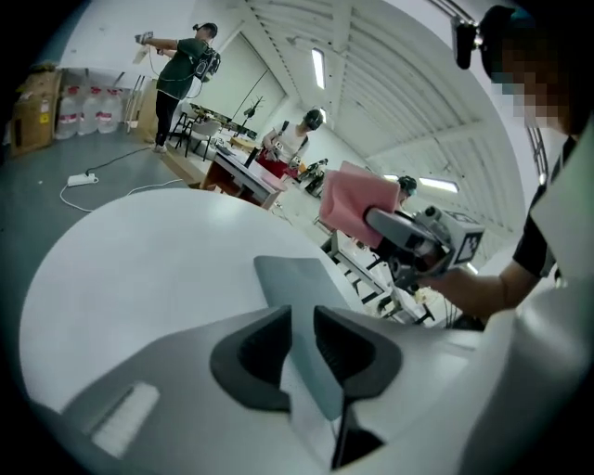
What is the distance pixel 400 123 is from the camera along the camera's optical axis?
2020mm

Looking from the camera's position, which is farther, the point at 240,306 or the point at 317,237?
the point at 317,237

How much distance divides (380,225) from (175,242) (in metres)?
0.261

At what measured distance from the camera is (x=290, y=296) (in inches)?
7.24

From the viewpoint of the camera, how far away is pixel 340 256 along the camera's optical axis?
3.786ft

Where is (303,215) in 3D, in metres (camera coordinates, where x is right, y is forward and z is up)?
(0.040, 3.460, 0.554)

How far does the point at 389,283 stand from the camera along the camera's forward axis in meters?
1.725

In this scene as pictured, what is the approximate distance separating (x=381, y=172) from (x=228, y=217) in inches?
240.85

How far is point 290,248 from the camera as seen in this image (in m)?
0.290

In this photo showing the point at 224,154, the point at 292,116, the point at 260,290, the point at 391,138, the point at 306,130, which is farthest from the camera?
the point at 292,116

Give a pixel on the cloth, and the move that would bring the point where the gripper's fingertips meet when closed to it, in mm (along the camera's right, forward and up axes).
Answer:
[356, 198], offset (63, 60, 104)

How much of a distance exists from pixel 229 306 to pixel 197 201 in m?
0.188

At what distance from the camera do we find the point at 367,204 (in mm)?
171

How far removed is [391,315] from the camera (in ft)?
4.705

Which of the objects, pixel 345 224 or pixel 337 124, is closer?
pixel 345 224

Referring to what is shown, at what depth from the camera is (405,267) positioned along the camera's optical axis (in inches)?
7.67

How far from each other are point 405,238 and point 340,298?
6.36 inches

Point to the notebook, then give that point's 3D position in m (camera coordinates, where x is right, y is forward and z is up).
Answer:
(292, 278), at (-0.013, 0.213, -0.064)

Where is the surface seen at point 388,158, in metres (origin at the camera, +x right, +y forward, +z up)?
(2.876, 3.821, 2.644)
